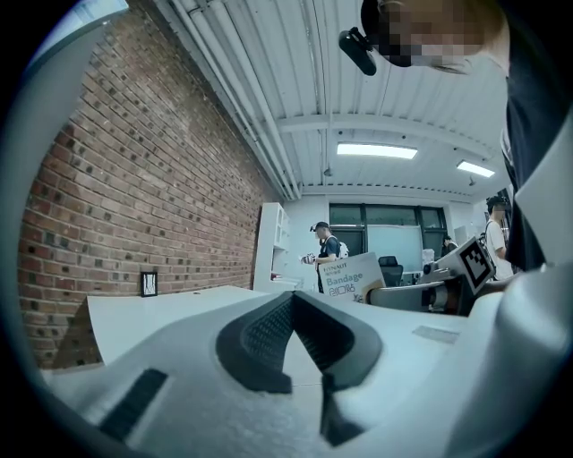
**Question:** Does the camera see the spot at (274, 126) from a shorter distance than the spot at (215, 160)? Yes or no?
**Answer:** No

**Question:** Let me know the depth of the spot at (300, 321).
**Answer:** 95 mm

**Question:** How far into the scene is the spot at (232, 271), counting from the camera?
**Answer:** 1452 mm

